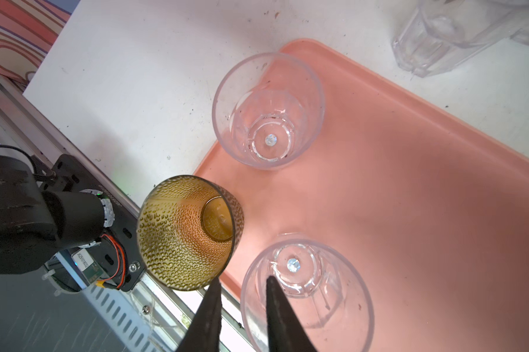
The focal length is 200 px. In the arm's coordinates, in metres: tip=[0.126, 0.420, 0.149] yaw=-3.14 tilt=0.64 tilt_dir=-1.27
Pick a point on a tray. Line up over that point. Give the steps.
Tray: at (397, 198)
Spot straight below the gripper: (263, 239)
Gap right in the image ≈ 0.138 m
Gap up in the image ≈ 0.042 m
Image right, in the arm's axes = (cos(yaw), sin(yaw)) = (cos(-3.14), sin(-3.14)) = (-1.000, -0.002)
Image up, in the arm's axes = (-sin(yaw), cos(yaw)) = (0.002, -1.000)
Move = gap right × image right + gap up × image up = 0.138 × (-1.000, -0.002) + 0.042 × (0.002, -1.000) = (-0.138, -0.042) m
New position = tip + move = (0.126, 0.420) + (-0.138, -0.042) = (-0.012, 0.378) m
Length of the move = √((-0.138)² + (-0.042)²) = 0.144 m
Already lined up (within 0.02 m)? 0.144 ≥ 0.02, so no
